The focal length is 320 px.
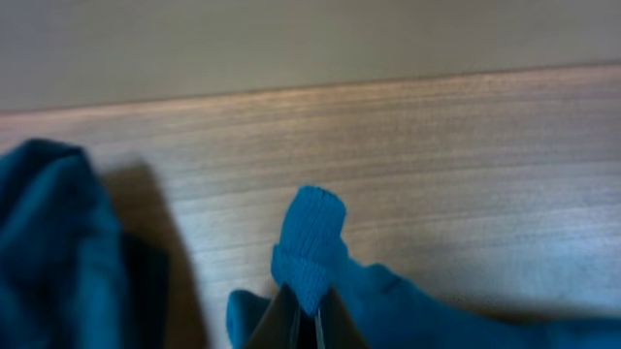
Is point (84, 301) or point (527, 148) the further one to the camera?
point (527, 148)

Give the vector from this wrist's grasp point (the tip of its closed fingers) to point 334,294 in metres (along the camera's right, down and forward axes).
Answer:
(0.007, -0.005, -0.018)

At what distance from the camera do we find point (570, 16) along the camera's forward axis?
24.1cm

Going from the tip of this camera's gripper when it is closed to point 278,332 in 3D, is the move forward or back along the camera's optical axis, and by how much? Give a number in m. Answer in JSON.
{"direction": "back", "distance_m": 0.035}

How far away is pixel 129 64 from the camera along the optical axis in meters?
0.245

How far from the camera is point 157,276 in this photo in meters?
0.242

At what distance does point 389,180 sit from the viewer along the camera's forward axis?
0.280 m

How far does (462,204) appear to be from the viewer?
0.274 metres

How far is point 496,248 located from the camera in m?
0.264

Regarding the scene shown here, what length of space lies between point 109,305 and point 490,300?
0.914 ft

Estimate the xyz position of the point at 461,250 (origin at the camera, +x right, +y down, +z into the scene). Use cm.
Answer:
(12.7, 6.3, 26.4)

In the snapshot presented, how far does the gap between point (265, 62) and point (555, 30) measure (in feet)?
0.787

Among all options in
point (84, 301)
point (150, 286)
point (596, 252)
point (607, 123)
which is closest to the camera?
point (84, 301)

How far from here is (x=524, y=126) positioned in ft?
0.960

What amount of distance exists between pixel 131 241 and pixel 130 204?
0.039 meters

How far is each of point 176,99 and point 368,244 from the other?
22.4cm

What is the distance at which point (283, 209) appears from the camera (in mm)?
275

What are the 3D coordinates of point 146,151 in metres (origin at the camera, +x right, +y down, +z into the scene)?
(-0.152, -0.022, 0.289)

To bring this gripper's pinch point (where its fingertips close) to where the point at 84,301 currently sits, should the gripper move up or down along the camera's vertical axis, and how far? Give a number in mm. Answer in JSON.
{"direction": "down", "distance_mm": 44}

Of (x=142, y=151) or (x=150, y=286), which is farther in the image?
(x=142, y=151)

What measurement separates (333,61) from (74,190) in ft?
0.720

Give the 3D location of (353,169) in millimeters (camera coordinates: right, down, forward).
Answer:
(38, -6, 283)

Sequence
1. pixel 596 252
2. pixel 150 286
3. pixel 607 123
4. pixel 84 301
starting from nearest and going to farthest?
1. pixel 84 301
2. pixel 150 286
3. pixel 596 252
4. pixel 607 123

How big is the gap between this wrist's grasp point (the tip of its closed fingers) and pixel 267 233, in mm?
178

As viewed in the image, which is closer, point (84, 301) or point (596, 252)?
point (84, 301)

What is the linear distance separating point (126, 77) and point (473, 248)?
0.325 m

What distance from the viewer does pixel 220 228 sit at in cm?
27.0
